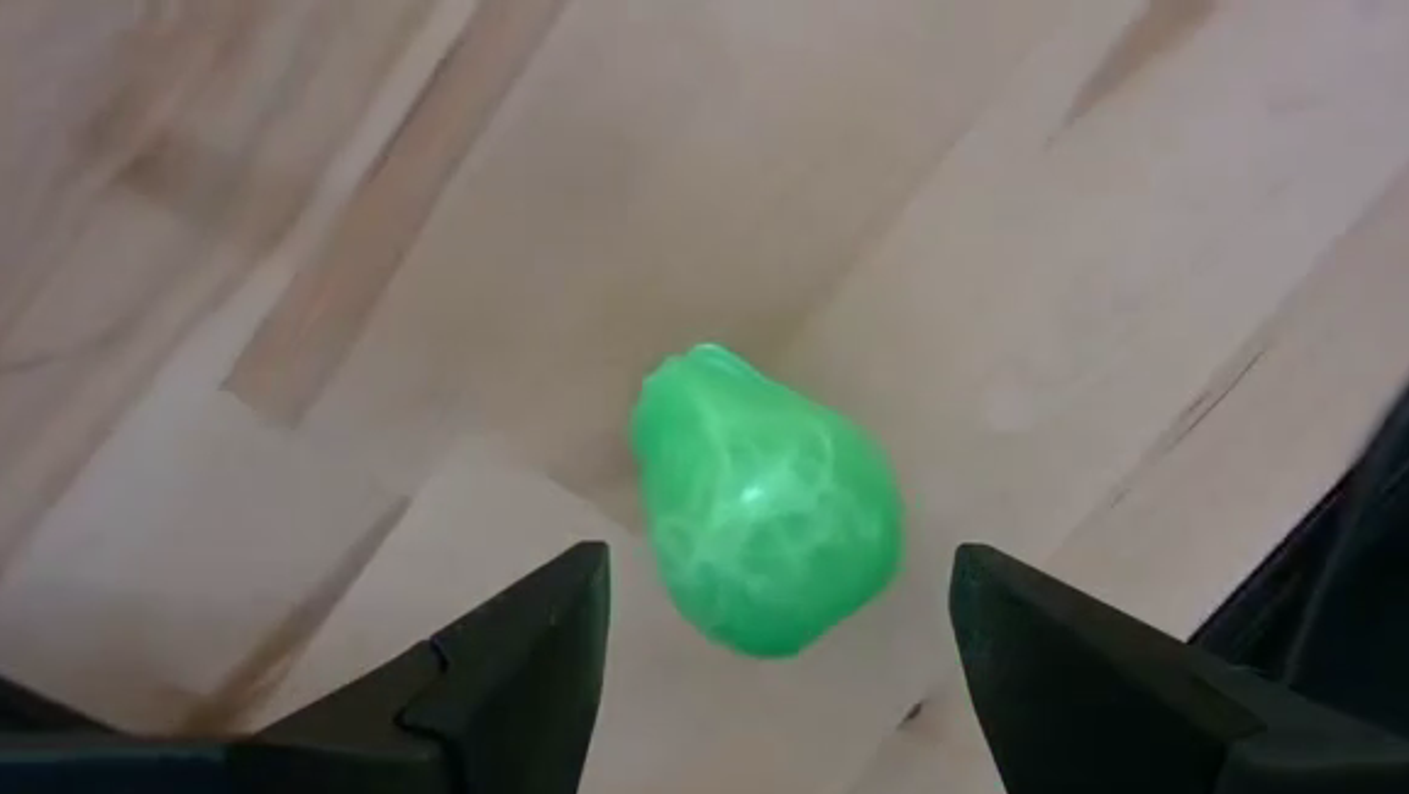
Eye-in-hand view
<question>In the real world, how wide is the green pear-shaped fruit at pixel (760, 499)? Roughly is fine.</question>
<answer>40 mm.</answer>
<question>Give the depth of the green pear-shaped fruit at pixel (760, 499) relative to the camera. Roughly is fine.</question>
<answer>126 mm.</answer>
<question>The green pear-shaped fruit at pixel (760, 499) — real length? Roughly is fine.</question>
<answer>59 mm.</answer>
